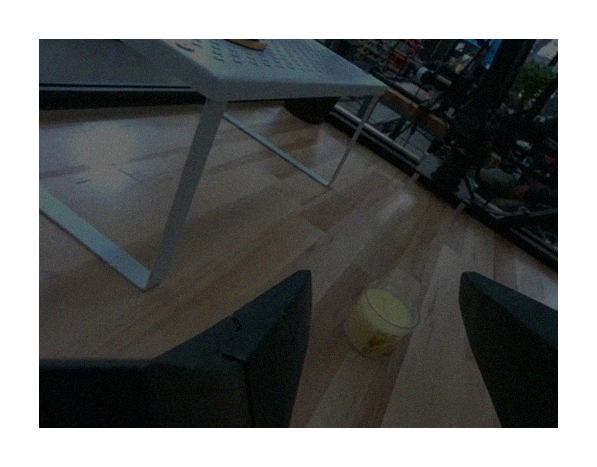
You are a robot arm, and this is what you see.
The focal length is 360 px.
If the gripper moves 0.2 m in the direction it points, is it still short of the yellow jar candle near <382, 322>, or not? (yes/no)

no

